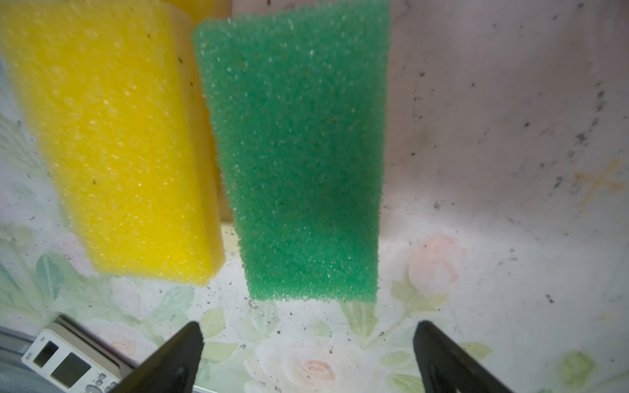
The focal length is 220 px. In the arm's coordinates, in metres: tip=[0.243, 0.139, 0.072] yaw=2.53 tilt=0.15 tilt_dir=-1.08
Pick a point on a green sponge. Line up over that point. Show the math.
Green sponge: at (293, 68)
Spot straight below the gripper: (315, 294)
Offset right in the image ≈ -0.009 m
Offset up in the image ≈ 0.095 m
Image right, in the arm's axes = (cos(yaw), sin(yaw)) = (cos(2.53), sin(2.53)) = (-0.819, 0.574)
Image up, in the arm's axes = (-sin(yaw), cos(yaw)) = (-0.574, -0.819)
Move = offset right × image right + offset up × image up = -0.009 × (-0.819, 0.574) + 0.095 × (-0.574, -0.819) = (-0.047, -0.083) m
Target = tip + move = (0.243, 0.139) + (-0.047, -0.083) = (0.196, 0.056) m
Length of the move = √((-0.047)² + (-0.083)²) = 0.095 m
Lined up before the move (within 0.02 m)? 0.095 ≥ 0.02, so no
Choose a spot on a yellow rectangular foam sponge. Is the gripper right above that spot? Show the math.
Yellow rectangular foam sponge: at (99, 59)
Spot straight below the gripper: (315, 294)
Offset right in the image ≈ -0.081 m
Offset up in the image ≈ 0.098 m
Image right, in the arm's axes = (cos(yaw), sin(yaw)) = (cos(2.53), sin(2.53)) = (-0.819, 0.574)
Image up, in the arm's axes = (-sin(yaw), cos(yaw)) = (-0.574, -0.819)
Move = offset right × image right + offset up × image up = -0.081 × (-0.819, 0.574) + 0.098 × (-0.574, -0.819) = (0.010, -0.127) m
Target = tip + move = (0.243, 0.139) + (0.010, -0.127) = (0.253, 0.012) m
Length of the move = √(0.010² + (-0.127)²) = 0.127 m
Lined up (within 0.02 m)? 0.127 ≥ 0.02, so no
